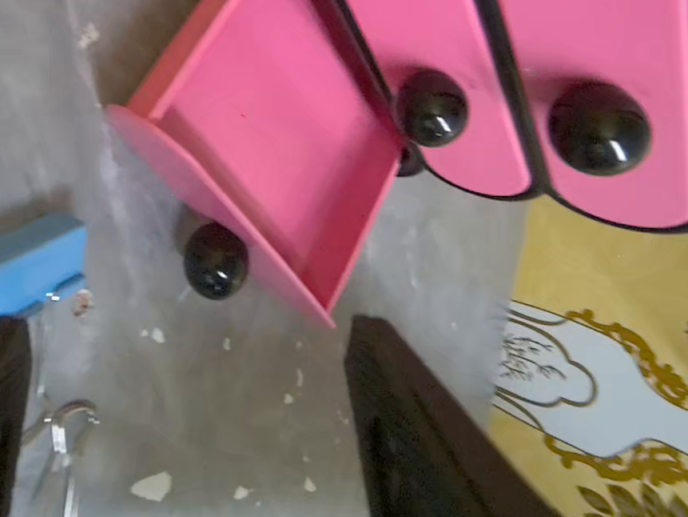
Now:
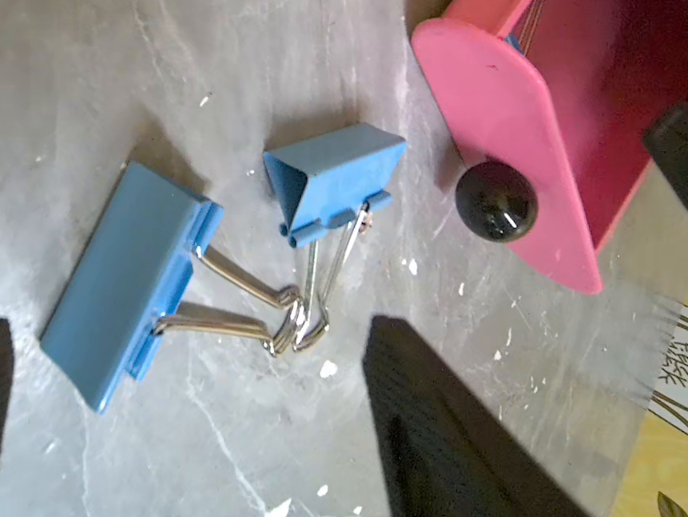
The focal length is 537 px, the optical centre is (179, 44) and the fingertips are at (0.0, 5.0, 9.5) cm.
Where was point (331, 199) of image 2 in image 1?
[9, 297]
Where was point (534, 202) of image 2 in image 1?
[243, 256]
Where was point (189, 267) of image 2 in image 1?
out of view
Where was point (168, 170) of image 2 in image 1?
out of view
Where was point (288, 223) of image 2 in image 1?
out of view
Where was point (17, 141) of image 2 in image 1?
out of view
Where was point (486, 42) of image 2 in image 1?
[141, 124]
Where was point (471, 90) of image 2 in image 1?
[163, 163]
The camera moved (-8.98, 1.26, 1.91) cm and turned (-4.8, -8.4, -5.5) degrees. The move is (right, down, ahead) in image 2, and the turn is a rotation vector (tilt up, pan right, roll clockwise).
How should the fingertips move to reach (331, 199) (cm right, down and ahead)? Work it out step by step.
Match in image 1: (9, 297)
Lens distortion: small
Without the rotation = (9, 297) rotated by (4.8, 8.4, 5.5) degrees = (77, 224)
Shift in x = 77 - 331 = -254 px
Pixels from centre = 77 - 179 = -102 px
Depth = (focal length · move right - pixels from centre · move ahead) / shift = (537 · (-8.98) - (-102) · 1.91) / (-254) = (-4822.26 - (-194.82)) / (-254) = -4627.44 / (-254) = 18.2 cm
Right of the camera ≈ 5.1 cm
Down from the camera ≈ 4.9 cm
Offset = (right, down, depth) - fingertips = (5.1, 4.9, 18.2) - (0.0, 5.0, 9.5) = (5.1, -0.1, 8.7) cm
Between the fingers? no
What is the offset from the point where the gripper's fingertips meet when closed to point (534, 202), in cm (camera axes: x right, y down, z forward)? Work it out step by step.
Match in image 1: (243, 256)
Lens distortion: small
Without the rotation = (243, 256) rotated by (4.8, 8.4, 5.5) degrees = (303, 219)
Shift in x = 303 - 534 = -231 px
Pixels from centre = 303 - 179 = 124 px
Depth = (focal length · move right - pixels from centre · move ahead) / shift = (537 · (-8.98) - 124 · 1.91) / (-231) = (-4822.26 - 236.84) / (-231) = -5059.1 / (-231) = 21.9 cm
Right of the camera ≈ 14.5 cm
Down from the camera ≈ 6.1 cm
Offset = (right, down, depth) - fingertips = (14.5, 6.1, 21.9) - (0.0, 5.0, 9.5) = (14.5, 1.1, 12.4) cm
Between the fingers? no
